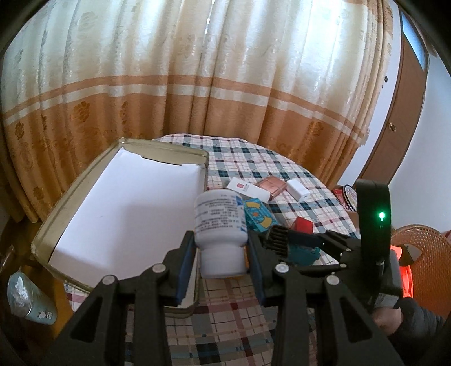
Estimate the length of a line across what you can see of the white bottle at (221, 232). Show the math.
True size ≈ 3.2 cm
Endpoints: (194, 234), (247, 232)
Size in pixels = sqrt((247 - 194)^2 + (234 - 232)^2) = 53 px
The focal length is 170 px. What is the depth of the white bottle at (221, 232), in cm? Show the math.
Distance from the camera = focal length * true size / size in pixels = 170 * 3.2 / 53 = 10.3 cm
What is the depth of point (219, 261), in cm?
9.4
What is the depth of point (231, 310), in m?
0.162
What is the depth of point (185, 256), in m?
0.088
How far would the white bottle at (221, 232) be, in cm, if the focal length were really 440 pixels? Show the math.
Distance from the camera = focal length * true size / size in pixels = 440 * 3.2 / 53 = 26.6 cm
